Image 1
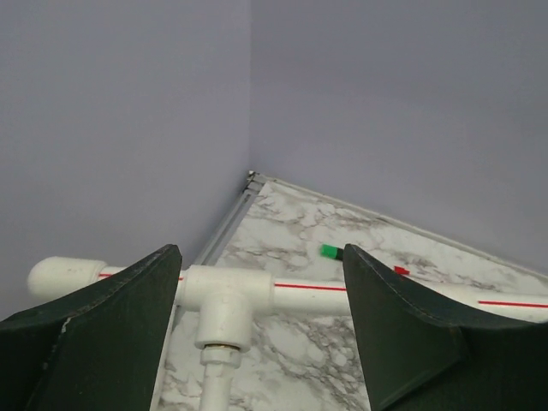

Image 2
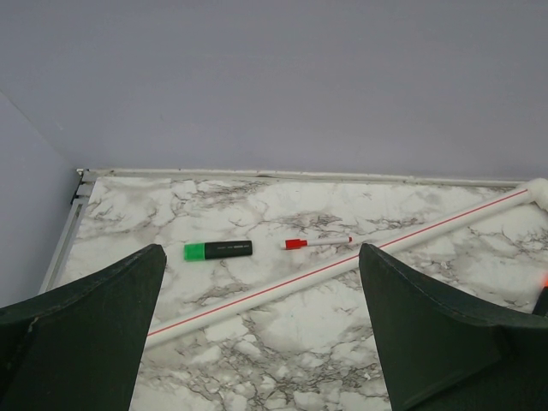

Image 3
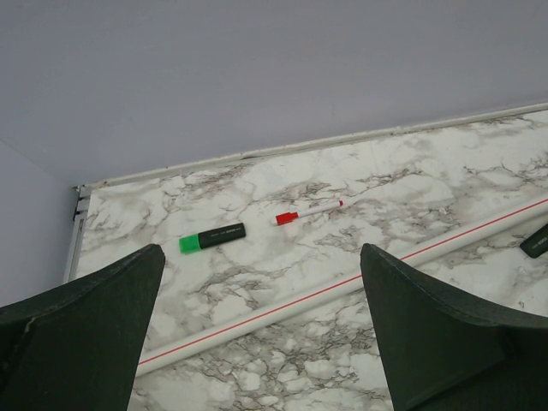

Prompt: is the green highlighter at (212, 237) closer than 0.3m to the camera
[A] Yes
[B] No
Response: [B] No

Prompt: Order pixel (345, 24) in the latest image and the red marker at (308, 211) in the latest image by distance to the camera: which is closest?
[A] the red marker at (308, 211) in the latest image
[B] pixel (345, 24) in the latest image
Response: [B] pixel (345, 24) in the latest image

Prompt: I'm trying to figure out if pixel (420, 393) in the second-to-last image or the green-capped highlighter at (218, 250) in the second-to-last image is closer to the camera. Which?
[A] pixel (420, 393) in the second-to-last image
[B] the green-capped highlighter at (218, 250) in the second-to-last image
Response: [A] pixel (420, 393) in the second-to-last image

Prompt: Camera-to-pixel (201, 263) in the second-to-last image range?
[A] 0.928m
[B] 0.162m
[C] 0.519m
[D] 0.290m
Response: [C] 0.519m

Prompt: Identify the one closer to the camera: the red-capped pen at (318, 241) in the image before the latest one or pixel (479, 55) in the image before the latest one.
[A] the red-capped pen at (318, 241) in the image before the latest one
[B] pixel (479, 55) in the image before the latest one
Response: [B] pixel (479, 55) in the image before the latest one

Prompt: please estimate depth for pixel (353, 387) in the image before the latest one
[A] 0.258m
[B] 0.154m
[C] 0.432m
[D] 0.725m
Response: [C] 0.432m

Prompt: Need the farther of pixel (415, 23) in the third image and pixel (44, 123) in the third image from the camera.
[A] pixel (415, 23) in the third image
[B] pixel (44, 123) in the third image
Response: [B] pixel (44, 123) in the third image

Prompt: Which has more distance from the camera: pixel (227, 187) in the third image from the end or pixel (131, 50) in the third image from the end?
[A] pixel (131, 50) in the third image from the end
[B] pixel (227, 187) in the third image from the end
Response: [B] pixel (227, 187) in the third image from the end

